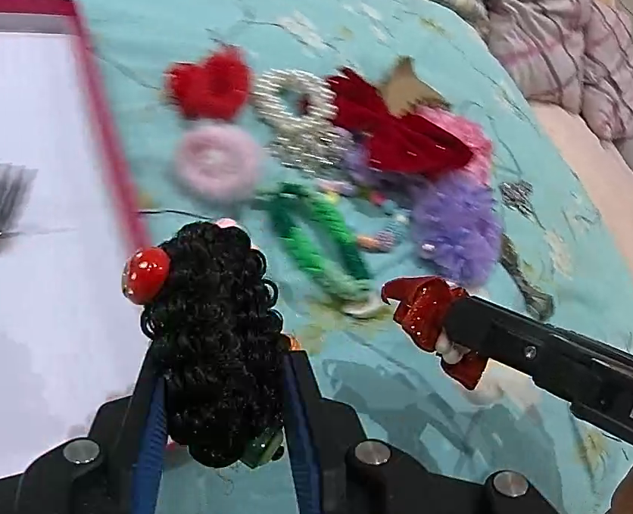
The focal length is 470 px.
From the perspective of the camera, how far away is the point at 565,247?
437 millimetres

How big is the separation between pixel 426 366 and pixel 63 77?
0.28m

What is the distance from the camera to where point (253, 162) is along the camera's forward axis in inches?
9.39

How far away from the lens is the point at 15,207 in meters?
0.17

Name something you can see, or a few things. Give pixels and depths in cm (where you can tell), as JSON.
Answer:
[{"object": "black curly hair tie", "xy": [216, 347]}, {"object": "red-rimmed box", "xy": [20, 88], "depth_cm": 22.1}]

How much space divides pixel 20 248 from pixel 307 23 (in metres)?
0.32

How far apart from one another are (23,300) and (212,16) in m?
0.27

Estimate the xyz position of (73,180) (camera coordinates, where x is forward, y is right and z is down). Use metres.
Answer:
(0.217, -0.125, -0.040)

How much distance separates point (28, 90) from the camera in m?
0.22

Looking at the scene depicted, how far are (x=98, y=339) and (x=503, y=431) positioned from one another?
8.76 inches

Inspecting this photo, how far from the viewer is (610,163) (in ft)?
3.11

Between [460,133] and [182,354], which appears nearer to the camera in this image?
[182,354]

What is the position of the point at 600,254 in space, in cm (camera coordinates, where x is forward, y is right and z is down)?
(48.2, 34.2, 0.0)

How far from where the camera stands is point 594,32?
2.943 ft

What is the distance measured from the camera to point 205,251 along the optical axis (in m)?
0.12

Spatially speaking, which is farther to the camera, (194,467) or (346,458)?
(194,467)

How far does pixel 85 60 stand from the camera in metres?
0.23

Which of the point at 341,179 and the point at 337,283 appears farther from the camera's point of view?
the point at 341,179
